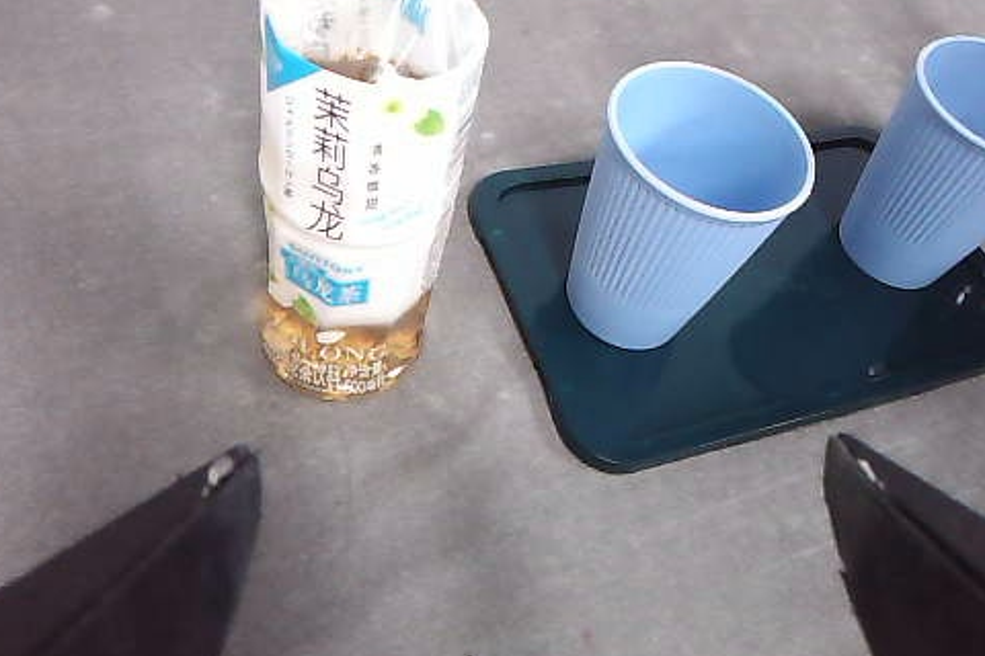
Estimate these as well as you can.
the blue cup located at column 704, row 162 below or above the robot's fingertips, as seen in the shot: above
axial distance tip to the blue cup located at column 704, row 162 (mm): 281
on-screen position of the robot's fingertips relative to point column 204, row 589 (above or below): above
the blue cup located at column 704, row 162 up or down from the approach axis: down
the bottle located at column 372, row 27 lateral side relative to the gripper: left
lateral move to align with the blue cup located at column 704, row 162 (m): right: 0.068
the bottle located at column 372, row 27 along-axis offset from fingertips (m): 0.140
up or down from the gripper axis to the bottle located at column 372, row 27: up
